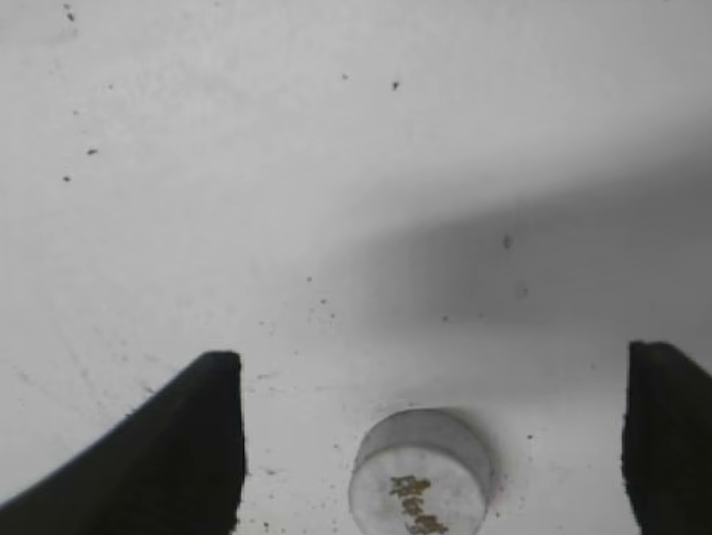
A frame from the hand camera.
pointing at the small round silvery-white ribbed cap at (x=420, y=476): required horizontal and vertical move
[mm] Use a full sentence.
Aligning the claw with the small round silvery-white ribbed cap at (x=420, y=476) in the tool frame takes 3 millimetres left and 32 millimetres down.
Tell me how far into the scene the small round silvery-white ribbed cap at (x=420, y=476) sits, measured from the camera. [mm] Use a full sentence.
The small round silvery-white ribbed cap at (x=420, y=476) lies at roughly 152 millimetres from the camera.
